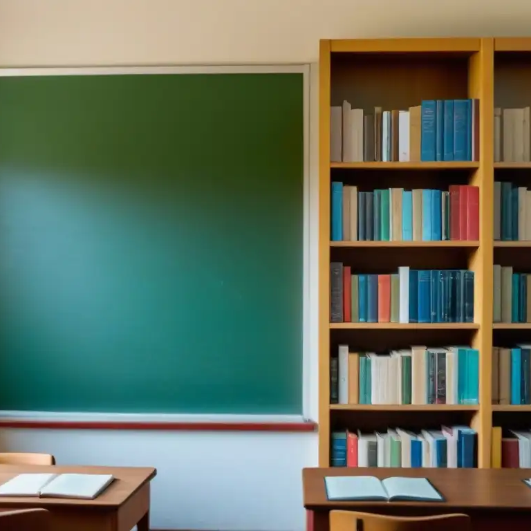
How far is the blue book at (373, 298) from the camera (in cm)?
346.1
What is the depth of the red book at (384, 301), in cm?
345.5
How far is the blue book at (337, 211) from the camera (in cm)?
343.4
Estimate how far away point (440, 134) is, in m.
3.430
